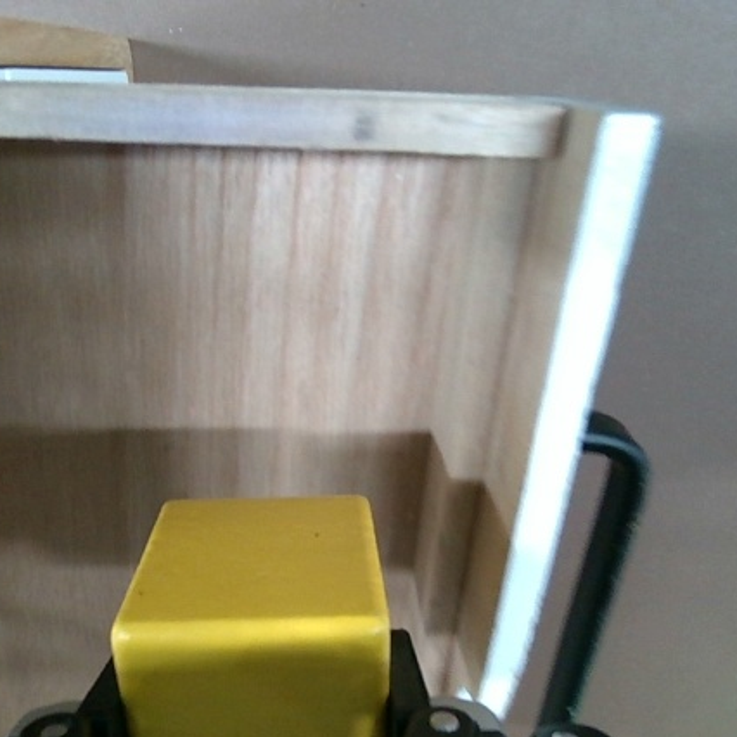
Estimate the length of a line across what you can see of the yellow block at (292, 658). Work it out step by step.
True span ≈ 5.1 cm
Opposite edges: (117, 663), (388, 656)
Span in pixels = √((388 - 117)² + (663 - 656)²) = 271 px
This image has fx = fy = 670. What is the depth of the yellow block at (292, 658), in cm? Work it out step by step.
Depth = focal length × true span / span in pixels = 670 × 5.1 / 271 = 12.6 cm
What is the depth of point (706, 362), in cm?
31.6
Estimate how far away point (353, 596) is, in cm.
13.1
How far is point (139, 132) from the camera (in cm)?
11.0
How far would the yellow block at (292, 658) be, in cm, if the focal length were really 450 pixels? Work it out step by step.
Depth = focal length × true span / span in pixels = 450 × 5.1 / 271 = 8.5 cm
